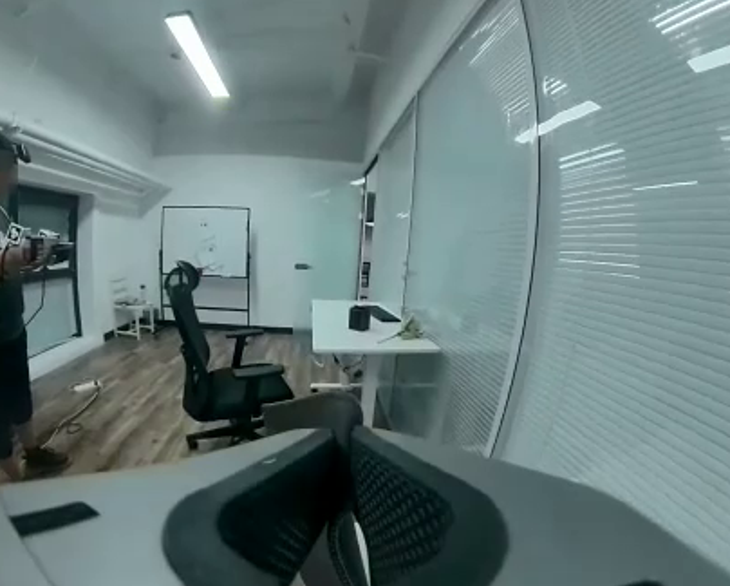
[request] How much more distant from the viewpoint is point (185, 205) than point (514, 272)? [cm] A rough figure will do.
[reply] approx. 265 centimetres
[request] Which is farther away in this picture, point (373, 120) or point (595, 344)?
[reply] point (373, 120)
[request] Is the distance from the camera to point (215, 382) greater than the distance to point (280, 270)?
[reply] no
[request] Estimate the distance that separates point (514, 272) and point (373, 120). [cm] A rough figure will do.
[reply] approx. 319 centimetres
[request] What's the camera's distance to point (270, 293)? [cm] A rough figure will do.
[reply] approx. 386 centimetres
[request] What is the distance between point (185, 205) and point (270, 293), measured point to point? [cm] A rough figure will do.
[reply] approx. 189 centimetres
